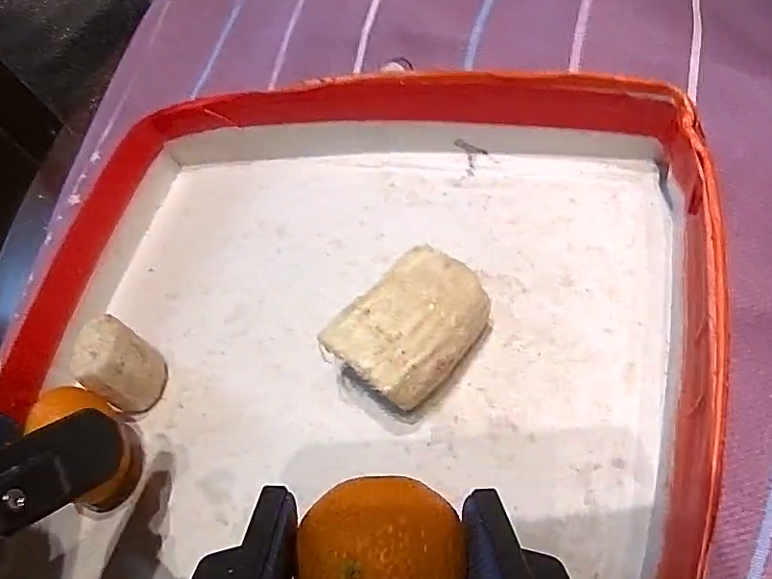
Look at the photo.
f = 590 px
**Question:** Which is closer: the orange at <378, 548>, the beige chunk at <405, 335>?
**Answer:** orange

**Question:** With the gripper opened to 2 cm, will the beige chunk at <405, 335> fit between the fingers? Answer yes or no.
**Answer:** no

